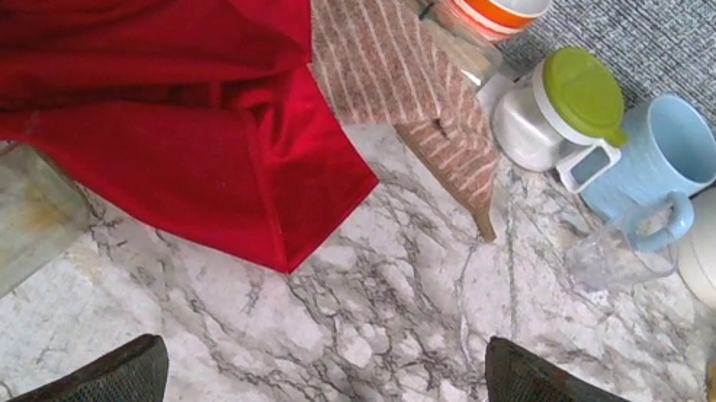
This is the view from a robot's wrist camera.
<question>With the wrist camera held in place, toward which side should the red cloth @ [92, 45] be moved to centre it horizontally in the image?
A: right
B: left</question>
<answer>A: right</answer>
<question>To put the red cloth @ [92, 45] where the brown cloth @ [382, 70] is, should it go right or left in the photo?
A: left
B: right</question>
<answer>B: right</answer>
